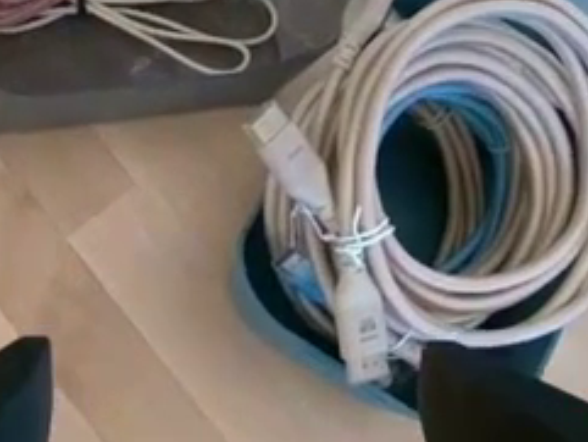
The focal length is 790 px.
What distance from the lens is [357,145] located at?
0.30 metres

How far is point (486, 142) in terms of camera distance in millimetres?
405

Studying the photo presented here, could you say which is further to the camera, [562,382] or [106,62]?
[562,382]

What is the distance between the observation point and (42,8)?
0.41 meters

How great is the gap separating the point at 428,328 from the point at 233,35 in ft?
0.68

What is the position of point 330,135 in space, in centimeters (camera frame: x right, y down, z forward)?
(1.3, -3.4, 31.8)

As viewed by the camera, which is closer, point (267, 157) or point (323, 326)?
point (267, 157)

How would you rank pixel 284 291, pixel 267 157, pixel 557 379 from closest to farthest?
pixel 267 157 → pixel 284 291 → pixel 557 379

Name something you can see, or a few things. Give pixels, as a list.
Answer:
- grey-blue round tub [286, 321]

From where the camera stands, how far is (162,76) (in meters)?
0.42

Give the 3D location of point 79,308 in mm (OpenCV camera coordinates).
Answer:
(-108, 44, 384)

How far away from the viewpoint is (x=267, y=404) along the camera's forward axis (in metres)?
0.40

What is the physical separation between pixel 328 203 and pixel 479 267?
8.7cm

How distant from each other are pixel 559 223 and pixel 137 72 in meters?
0.22

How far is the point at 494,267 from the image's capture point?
14.08 inches

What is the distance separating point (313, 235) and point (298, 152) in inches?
1.37

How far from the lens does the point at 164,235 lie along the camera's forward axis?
0.41 m

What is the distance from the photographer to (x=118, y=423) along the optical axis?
0.38 metres
